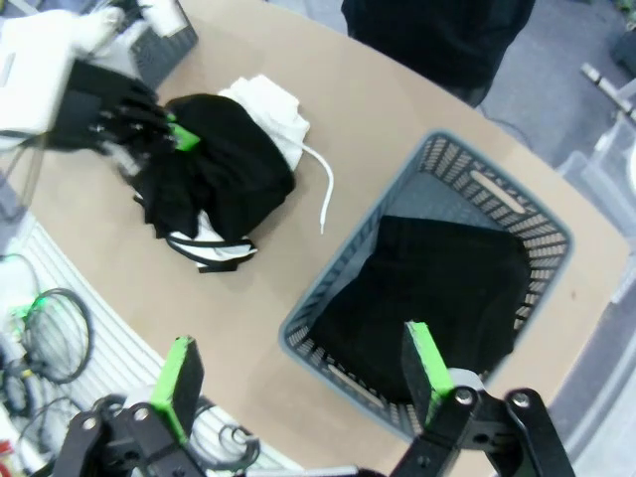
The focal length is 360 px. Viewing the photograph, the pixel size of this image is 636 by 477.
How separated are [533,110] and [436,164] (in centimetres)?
130.4

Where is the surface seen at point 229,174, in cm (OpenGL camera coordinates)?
(-11.2, 9.2, -44.1)

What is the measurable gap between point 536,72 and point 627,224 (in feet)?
2.702

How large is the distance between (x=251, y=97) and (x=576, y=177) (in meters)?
1.407

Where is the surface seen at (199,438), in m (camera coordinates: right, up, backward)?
(-0.244, -0.392, -0.641)

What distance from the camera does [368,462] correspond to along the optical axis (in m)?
0.471

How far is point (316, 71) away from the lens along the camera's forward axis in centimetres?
52.8

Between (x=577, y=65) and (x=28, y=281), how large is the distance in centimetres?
238.2

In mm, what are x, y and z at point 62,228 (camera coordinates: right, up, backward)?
(-484, 36, -562)

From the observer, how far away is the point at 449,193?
0.485 meters

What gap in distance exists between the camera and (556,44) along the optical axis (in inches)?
53.13

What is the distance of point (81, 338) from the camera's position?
68.8cm

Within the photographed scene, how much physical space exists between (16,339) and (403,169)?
94.3cm

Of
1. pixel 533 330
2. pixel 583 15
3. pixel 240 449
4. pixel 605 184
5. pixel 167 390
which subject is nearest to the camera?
pixel 167 390

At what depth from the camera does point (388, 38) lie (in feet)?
1.882

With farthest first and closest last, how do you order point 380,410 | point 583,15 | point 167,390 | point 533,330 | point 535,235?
point 583,15 → point 533,330 → point 535,235 → point 380,410 → point 167,390

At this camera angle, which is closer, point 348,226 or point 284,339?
point 284,339

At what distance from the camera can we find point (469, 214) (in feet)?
1.574

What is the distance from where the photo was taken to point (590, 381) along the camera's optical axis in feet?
3.997

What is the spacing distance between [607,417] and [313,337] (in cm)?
161.5

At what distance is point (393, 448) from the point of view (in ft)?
1.539

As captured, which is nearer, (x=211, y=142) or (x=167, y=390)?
(x=167, y=390)

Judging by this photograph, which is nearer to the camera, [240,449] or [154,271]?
[154,271]
